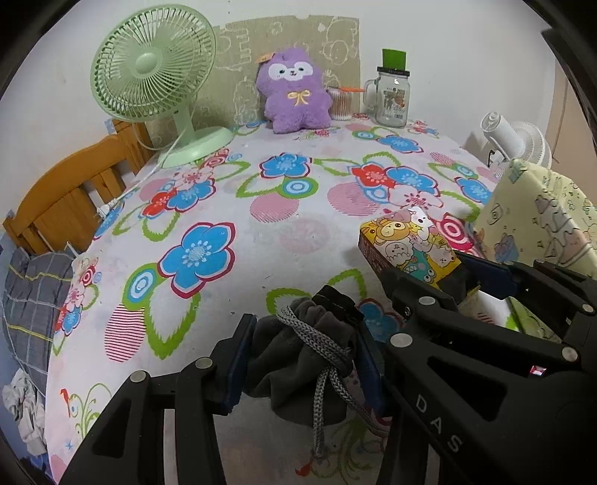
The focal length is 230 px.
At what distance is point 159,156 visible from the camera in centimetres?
38.9

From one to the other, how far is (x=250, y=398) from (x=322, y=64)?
0.64 meters

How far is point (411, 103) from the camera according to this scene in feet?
1.64

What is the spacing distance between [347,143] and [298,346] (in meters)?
0.37

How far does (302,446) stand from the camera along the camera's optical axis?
0.337ft

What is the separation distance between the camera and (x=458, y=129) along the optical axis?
562 mm

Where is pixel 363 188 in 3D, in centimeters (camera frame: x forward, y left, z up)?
(25.8, -7.4, 8.6)

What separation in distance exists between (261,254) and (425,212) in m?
0.18

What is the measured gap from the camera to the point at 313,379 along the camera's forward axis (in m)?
0.09

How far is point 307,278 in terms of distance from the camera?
0.18 meters

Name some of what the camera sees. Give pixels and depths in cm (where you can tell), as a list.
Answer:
- pack (407, 243): 13.0 cm
- wooden chair (63, 202)
- dark grey drawstring pouch (299, 358): 8.8 cm

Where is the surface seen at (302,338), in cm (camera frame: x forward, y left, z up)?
(9.1, -0.1, -3.2)

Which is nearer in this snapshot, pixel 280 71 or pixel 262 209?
pixel 262 209

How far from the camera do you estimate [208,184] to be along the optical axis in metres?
0.30

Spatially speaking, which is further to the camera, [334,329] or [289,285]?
[289,285]

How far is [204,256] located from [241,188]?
0.12 m

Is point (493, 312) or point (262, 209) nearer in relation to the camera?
point (493, 312)

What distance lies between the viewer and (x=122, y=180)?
50.4 centimetres
